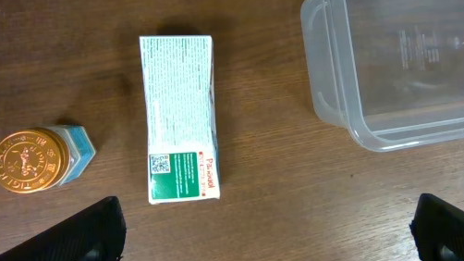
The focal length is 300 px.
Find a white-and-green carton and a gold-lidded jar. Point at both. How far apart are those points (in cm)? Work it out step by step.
White-and-green carton: pixel (180, 118), depth ≈ 21.4 cm
Gold-lidded jar: pixel (30, 160), depth ≈ 17.9 cm
Gap across the image ≈ 8.4 cm
Depth gap = 21.4 − 17.9 = 3.5 cm
Straight-line distance = √(gap across the image² + depth gap²) = √(8.4² + 3.5²) = 9.1 cm
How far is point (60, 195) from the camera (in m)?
0.228
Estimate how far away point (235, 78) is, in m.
0.252
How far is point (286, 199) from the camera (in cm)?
25.7
